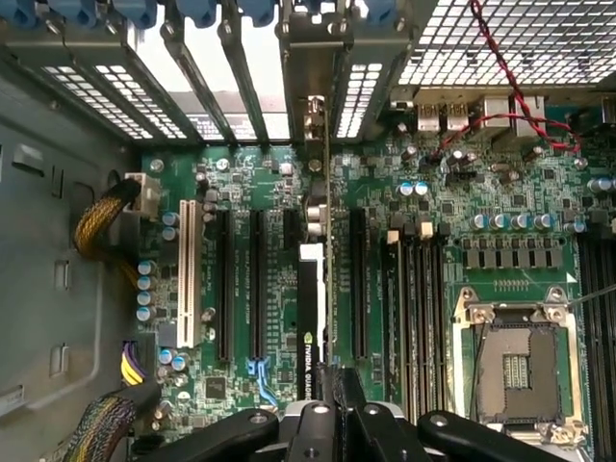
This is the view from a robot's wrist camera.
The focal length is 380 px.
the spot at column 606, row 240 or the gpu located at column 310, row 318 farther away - The spot at column 606, row 240.
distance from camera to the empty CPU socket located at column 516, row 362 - 22.8 centimeters.
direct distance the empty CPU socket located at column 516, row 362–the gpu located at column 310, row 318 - 14.6 centimeters.
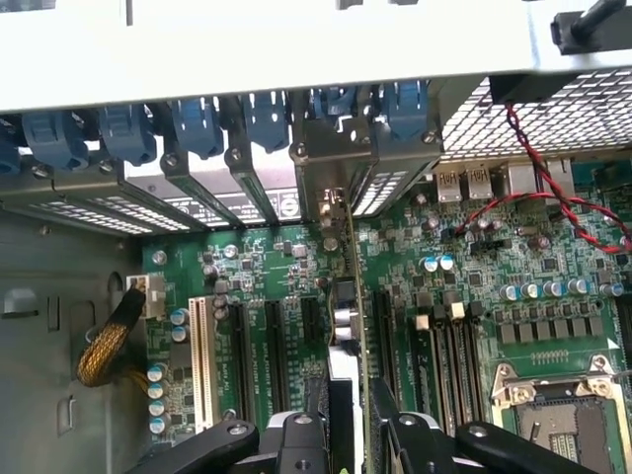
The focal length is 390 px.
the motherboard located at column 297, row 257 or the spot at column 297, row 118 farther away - The motherboard located at column 297, row 257.
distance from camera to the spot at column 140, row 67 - 8.1 centimeters.
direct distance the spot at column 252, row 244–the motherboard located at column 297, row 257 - 2.8 centimeters.
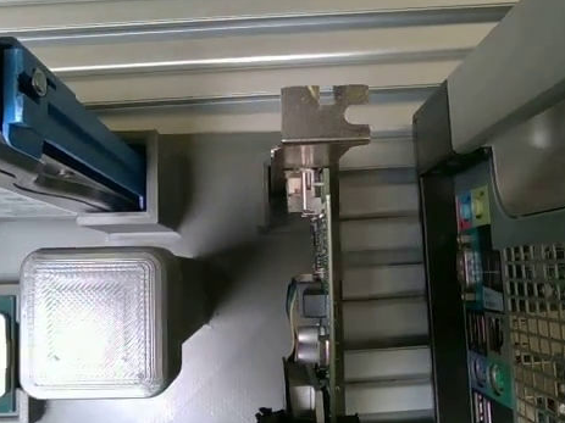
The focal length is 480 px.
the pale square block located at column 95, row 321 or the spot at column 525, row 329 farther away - The spot at column 525, row 329.
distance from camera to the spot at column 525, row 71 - 13.6 centimeters.
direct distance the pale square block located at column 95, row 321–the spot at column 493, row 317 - 15.6 centimeters.
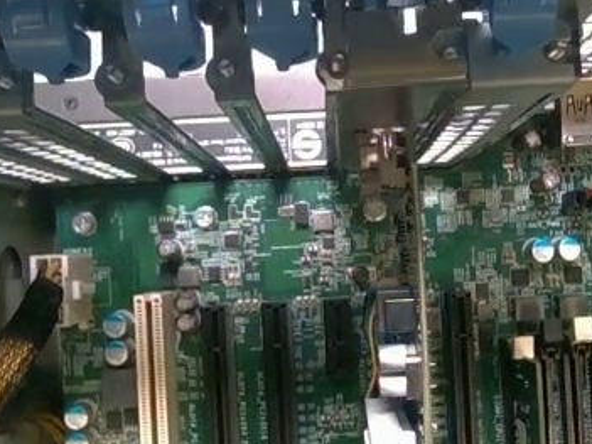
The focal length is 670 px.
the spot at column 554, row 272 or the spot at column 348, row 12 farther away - The spot at column 554, row 272.
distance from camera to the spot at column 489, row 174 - 22.8 centimeters.
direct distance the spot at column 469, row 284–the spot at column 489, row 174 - 3.9 centimeters.
